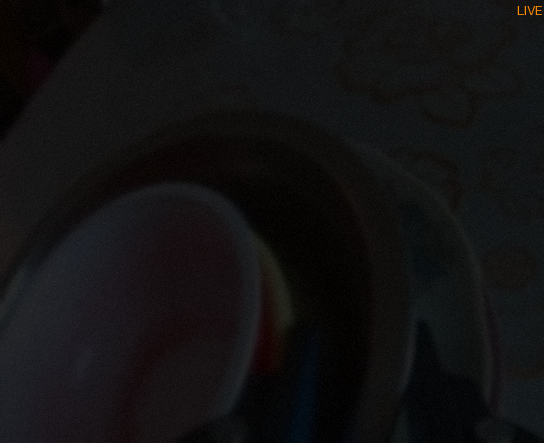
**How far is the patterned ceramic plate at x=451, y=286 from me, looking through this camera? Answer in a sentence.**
The scene depth at the patterned ceramic plate at x=451, y=286 is 0.134 meters.

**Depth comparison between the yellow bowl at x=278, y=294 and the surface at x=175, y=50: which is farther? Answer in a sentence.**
Of the yellow bowl at x=278, y=294 and the surface at x=175, y=50, the one with the larger depth is the surface at x=175, y=50.

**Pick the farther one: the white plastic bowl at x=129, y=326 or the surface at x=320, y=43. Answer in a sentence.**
In terms of distance to the camera, between the white plastic bowl at x=129, y=326 and the surface at x=320, y=43 the larger belongs to the surface at x=320, y=43.

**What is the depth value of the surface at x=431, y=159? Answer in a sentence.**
Judging by eye, the surface at x=431, y=159 is 0.218 meters from the camera.

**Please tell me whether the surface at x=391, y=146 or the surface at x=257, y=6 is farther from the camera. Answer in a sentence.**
Looking at the surface at x=391, y=146 and the surface at x=257, y=6, the one further back is the surface at x=257, y=6.

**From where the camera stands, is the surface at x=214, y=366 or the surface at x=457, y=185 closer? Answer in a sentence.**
Of the surface at x=214, y=366 and the surface at x=457, y=185, nearest the camera position is the surface at x=214, y=366.

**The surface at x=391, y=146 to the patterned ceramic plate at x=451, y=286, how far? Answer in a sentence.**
The 3D distance between the surface at x=391, y=146 and the patterned ceramic plate at x=451, y=286 comes to 0.116 meters.

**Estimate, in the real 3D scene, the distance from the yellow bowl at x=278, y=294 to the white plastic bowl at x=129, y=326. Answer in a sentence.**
Measured point to point, the yellow bowl at x=278, y=294 and the white plastic bowl at x=129, y=326 are 0.082 meters apart.

